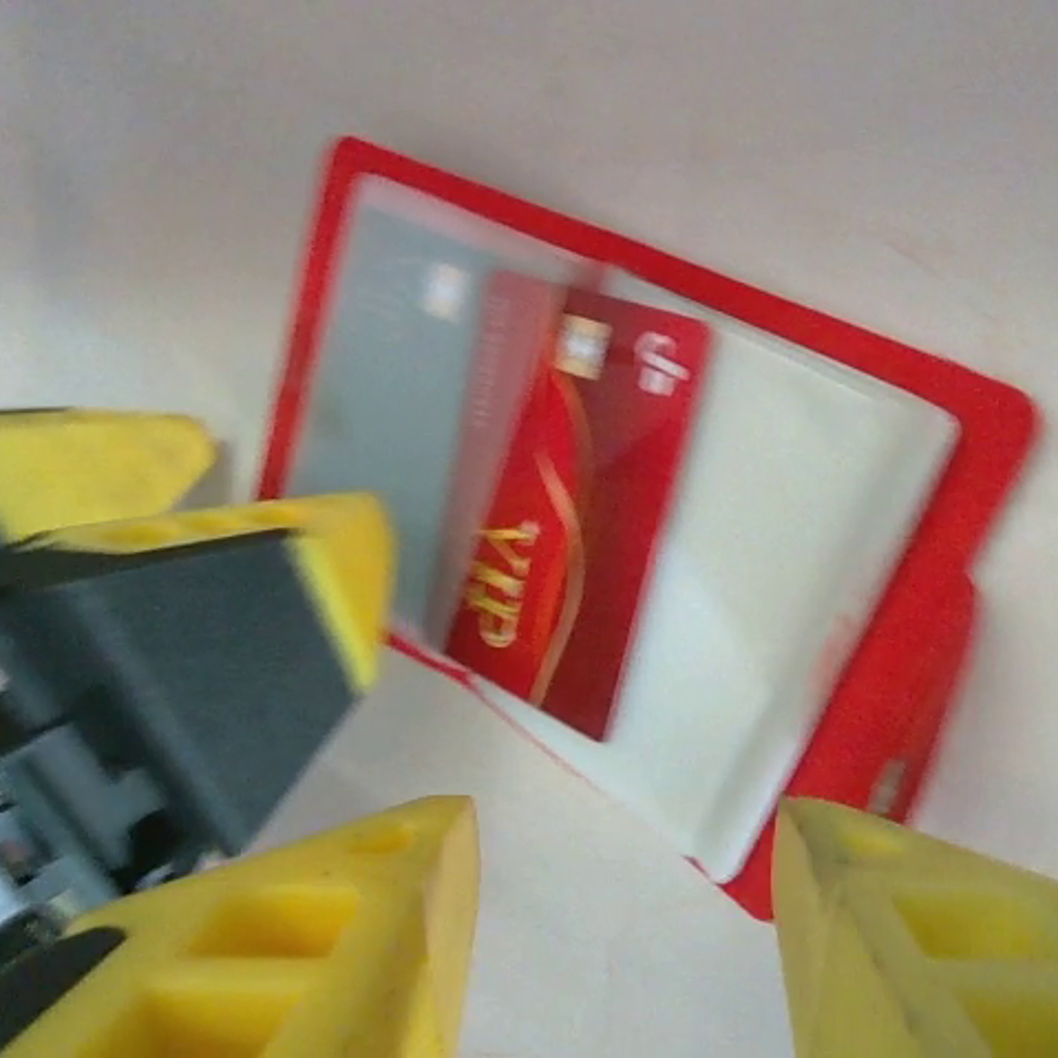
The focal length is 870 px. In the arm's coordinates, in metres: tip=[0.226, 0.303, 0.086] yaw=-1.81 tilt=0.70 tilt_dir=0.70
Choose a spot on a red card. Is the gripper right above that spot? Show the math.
Red card: at (579, 498)
Going straight down, the gripper lands at: (852, 697)
Gap right in the picture ≈ -0.054 m
Gap up in the picture ≈ 0.033 m
Picture right, in the arm's axes = (cos(yaw), sin(yaw)) = (cos(-1.81), sin(-1.81)) = (-0.237, -0.972)
Picture up, in the arm's axes = (-sin(yaw), cos(yaw)) = (0.972, -0.237)
Move = gap right * picture right + gap up * picture up = -0.054 * (-0.237, -0.972) + 0.033 * (0.972, -0.237) = (0.045, 0.045) m
Goal = tip + move = (0.226, 0.303) + (0.045, 0.045) = (0.271, 0.348) m
Length of the move = sqrt(0.045^2 + 0.045^2) = 0.064 m
Lined up (within 0.02 m)? 0.064 >= 0.02, so no
